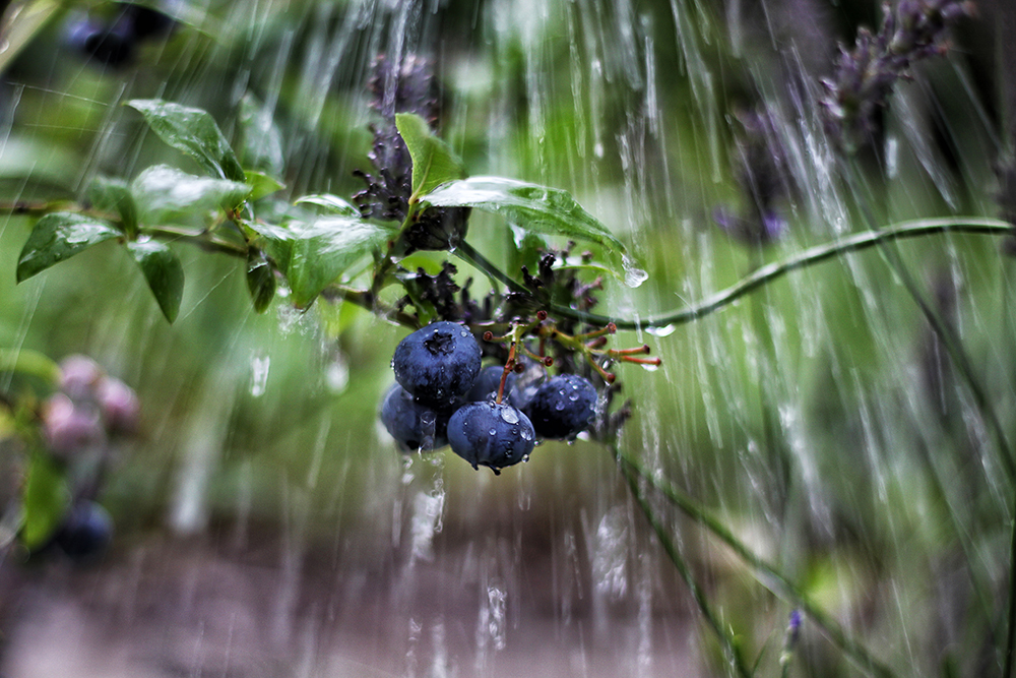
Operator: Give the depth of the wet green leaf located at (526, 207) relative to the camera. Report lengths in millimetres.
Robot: Around 123mm.
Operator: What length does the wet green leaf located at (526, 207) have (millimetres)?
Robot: Around 31mm.
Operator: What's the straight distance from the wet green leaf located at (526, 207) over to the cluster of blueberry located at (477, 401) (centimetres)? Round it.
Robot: Around 4cm.
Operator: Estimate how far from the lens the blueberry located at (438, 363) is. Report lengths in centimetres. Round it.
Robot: Around 13cm.
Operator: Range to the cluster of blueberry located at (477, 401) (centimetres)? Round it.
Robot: Around 15cm.
